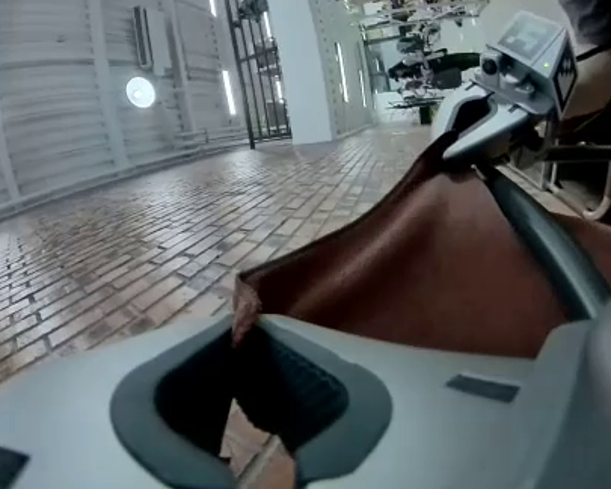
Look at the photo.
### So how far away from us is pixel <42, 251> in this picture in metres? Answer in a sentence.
From where the picture was taken, pixel <42, 251> is about 0.55 metres away.

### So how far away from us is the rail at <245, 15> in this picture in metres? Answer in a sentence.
From where the picture was taken, the rail at <245, 15> is about 2.78 metres away.

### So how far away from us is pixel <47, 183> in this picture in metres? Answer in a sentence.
From where the picture was taken, pixel <47, 183> is about 1.95 metres away.

